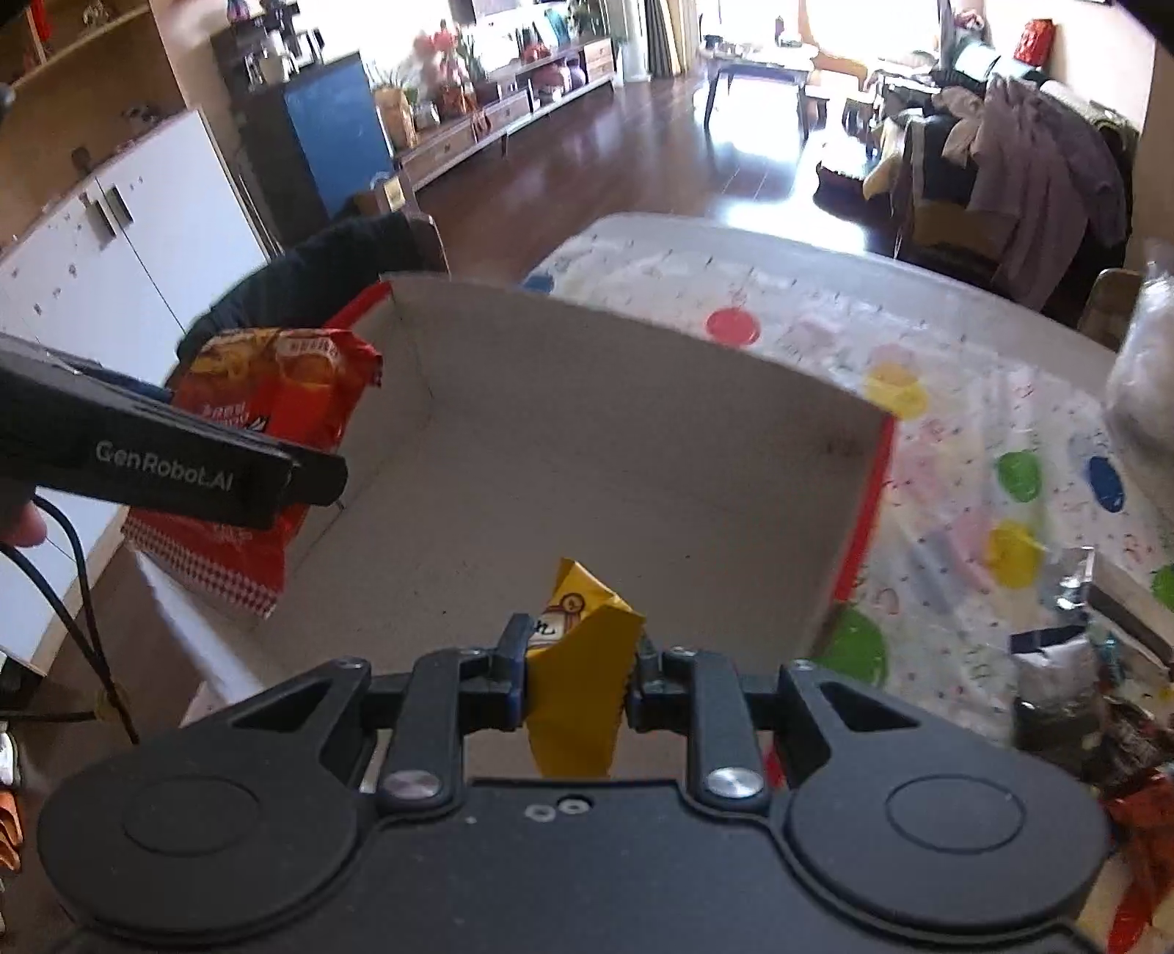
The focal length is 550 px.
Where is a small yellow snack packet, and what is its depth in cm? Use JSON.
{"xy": [580, 661], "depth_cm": 10.6}
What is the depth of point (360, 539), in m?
0.308
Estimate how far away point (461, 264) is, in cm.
190.5
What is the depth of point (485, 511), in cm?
30.7
